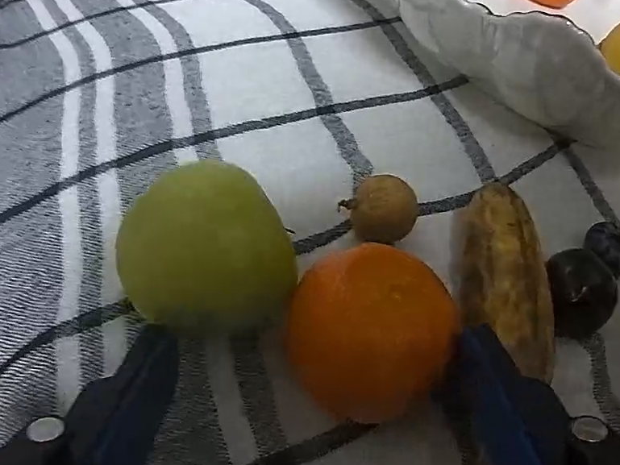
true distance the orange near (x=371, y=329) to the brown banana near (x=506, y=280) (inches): 2
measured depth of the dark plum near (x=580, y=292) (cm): 14
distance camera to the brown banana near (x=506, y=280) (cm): 13
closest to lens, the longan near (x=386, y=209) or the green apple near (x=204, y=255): green apple
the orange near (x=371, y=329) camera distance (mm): 104
